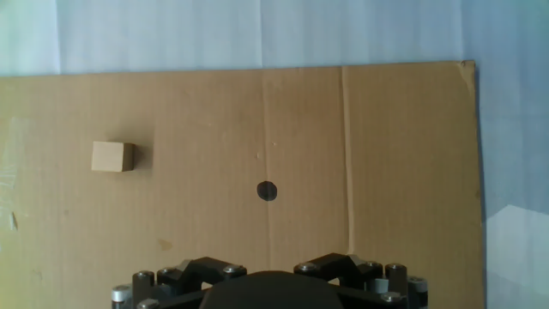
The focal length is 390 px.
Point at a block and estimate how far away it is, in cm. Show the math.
Location: (113, 154)
Edge pixels: (113, 142), (113, 171)
Size in pixels = 171 - 142 = 29 px
True size ≈ 2.8 cm
Distance = focal length × true size / size in pixels = 390 × 2.8 / 29 = 37.7 cm
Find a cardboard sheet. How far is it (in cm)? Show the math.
Location: (355, 134)
Edge pixels: (14, 184), (479, 184)
Size in pixels = 479 - 14 = 465 px
True size ≈ 49.1 cm
Distance = focal length × true size / size in pixels = 390 × 49.1 / 465 = 41.2 cm
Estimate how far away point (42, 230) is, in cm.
40.9
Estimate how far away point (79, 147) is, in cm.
41.1
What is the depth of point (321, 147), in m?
0.415
